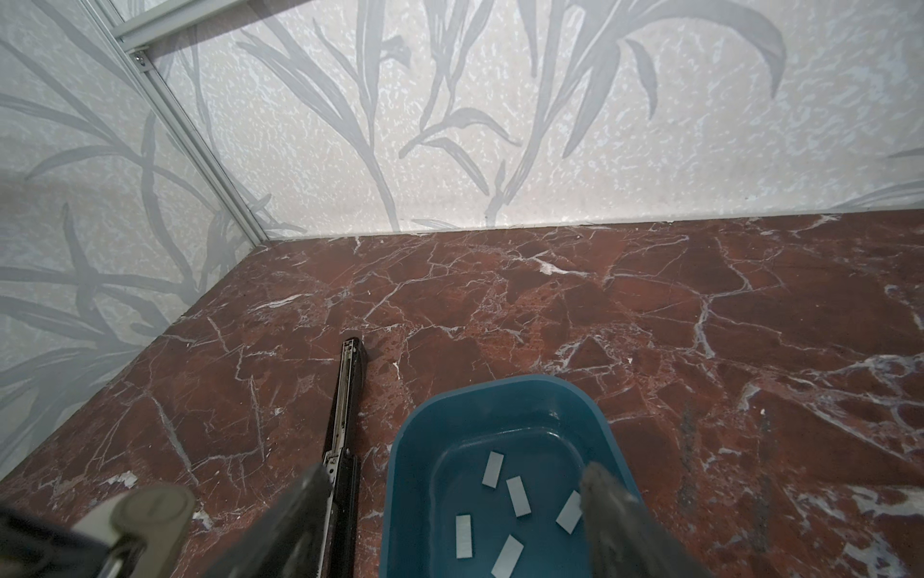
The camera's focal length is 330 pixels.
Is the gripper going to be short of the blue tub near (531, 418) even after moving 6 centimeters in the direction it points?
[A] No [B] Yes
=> B
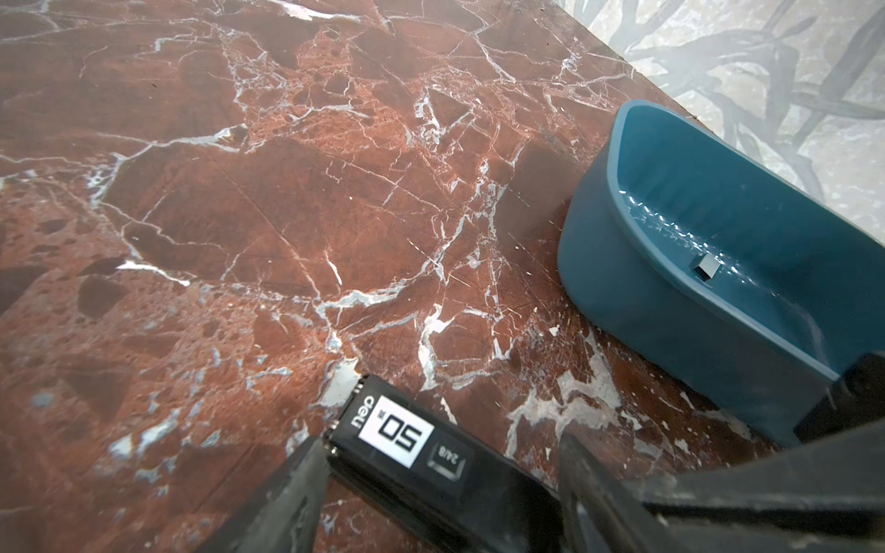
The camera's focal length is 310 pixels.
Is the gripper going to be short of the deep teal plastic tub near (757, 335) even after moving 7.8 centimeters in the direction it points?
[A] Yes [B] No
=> B
